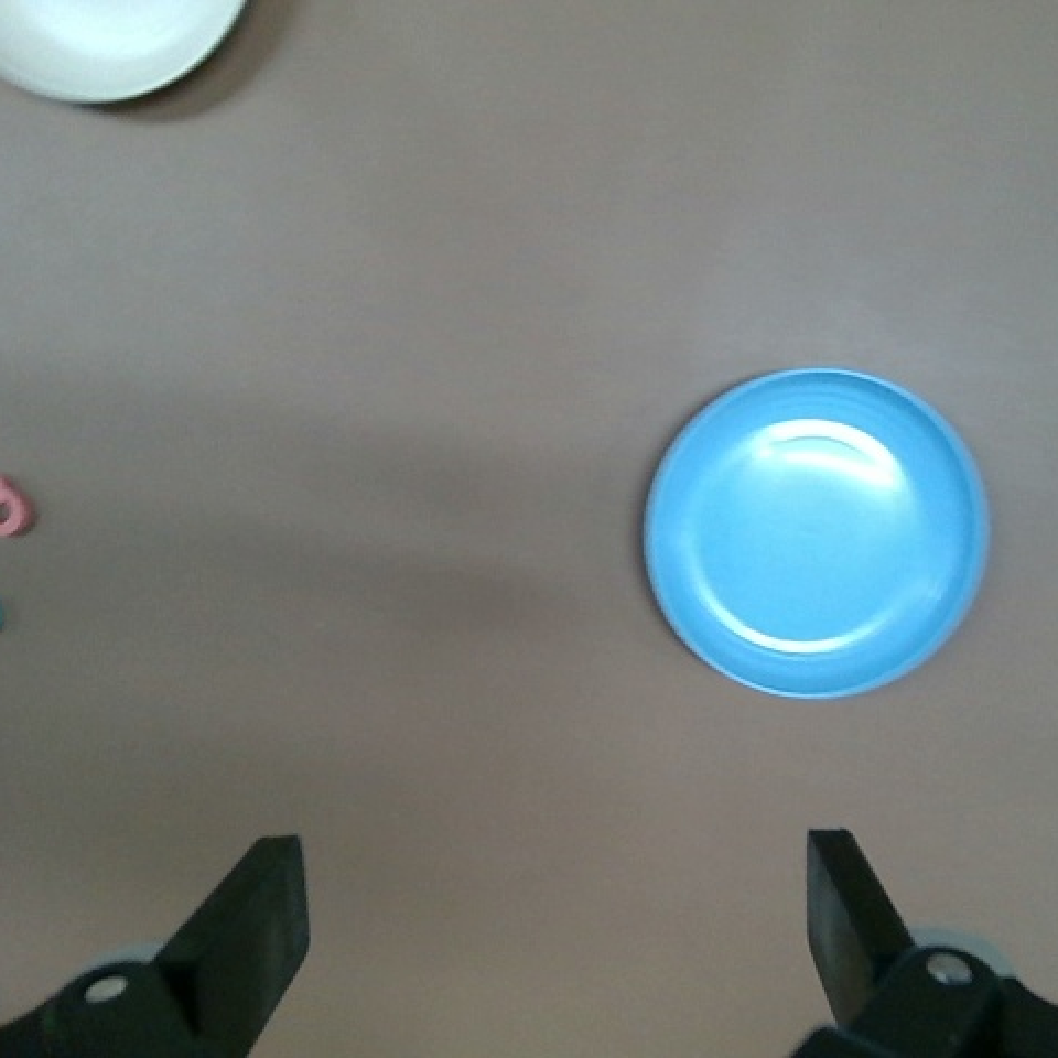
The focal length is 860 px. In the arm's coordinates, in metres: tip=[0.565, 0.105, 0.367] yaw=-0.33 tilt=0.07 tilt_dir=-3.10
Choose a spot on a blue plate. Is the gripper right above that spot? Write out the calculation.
Blue plate: at (818, 508)
Where the gripper would land: (631, 543)
Gap right in the image ≈ 0.114 m
Gap up in the image ≈ 0.022 m
Image right, in the arm's axes = (cos(yaw), sin(yaw)) = (cos(-0.33), sin(-0.33)) = (0.946, -0.324)
Image up, in the arm's axes = (-sin(yaw), cos(yaw)) = (0.324, 0.946)
Move = gap right · image right + gap up · image up = 0.114 · (0.946, -0.324) + 0.022 · (0.324, 0.946) = (0.115, -0.016) m
New position = tip + move = (0.565, 0.105) + (0.115, -0.016) = (0.680, 0.089) m
Length of the move = √(0.115² + (-0.016)²) = 0.116 m
Lined up (within 0.02 m)? 0.116 ≥ 0.02, so no
